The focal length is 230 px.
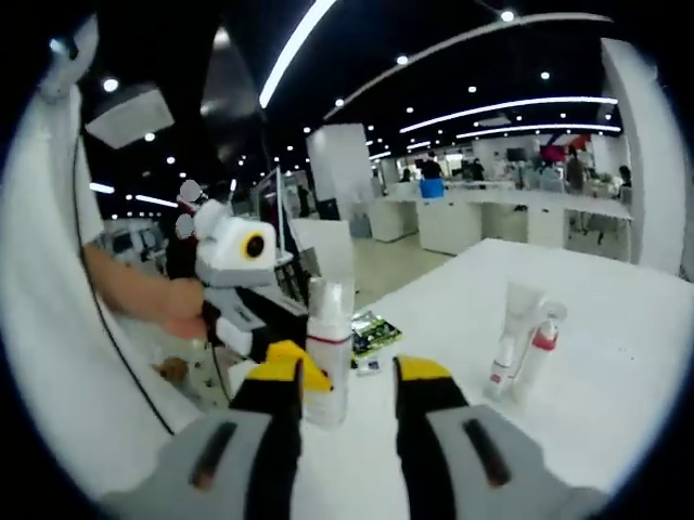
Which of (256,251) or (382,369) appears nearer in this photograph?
(256,251)

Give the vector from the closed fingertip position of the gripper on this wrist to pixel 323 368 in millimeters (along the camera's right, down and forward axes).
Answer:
(-28, 22, 17)

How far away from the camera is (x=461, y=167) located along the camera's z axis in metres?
5.166

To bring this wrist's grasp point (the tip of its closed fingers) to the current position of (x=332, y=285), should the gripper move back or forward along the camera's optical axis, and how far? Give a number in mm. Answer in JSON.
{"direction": "forward", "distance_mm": 22}

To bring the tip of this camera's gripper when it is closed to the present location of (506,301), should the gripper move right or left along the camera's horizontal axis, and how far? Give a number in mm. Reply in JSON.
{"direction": "right", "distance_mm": 208}

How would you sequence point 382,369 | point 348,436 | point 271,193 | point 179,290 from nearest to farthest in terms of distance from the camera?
1. point 179,290
2. point 348,436
3. point 382,369
4. point 271,193

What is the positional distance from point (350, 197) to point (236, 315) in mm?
4625

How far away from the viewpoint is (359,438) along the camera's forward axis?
26.2 centimetres

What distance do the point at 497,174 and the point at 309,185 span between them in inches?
187.53

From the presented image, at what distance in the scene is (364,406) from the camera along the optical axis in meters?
0.322

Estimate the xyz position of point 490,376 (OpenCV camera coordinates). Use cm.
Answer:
(21.3, 17.8, 25.6)

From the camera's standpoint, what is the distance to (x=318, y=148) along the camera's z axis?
447.9cm

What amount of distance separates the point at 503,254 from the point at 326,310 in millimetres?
884

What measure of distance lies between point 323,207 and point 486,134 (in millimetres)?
4782

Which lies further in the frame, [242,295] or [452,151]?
[452,151]

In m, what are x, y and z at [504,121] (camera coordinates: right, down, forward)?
(4.039, -3.507, 4.025)

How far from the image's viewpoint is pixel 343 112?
391.6 centimetres

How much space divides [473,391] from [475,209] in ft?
8.686

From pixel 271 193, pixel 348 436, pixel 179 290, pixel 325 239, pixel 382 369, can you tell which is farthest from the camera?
pixel 325 239

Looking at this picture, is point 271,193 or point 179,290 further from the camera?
point 271,193

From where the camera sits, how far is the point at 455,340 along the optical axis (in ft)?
1.384

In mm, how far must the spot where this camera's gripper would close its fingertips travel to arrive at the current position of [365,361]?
343

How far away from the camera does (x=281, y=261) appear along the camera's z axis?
0.600 m

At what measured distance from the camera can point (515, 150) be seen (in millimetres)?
3709

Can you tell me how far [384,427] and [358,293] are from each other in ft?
6.796

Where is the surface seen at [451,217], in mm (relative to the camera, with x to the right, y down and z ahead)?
(1259, -492, 2539)

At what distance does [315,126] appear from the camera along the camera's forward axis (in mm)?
4361
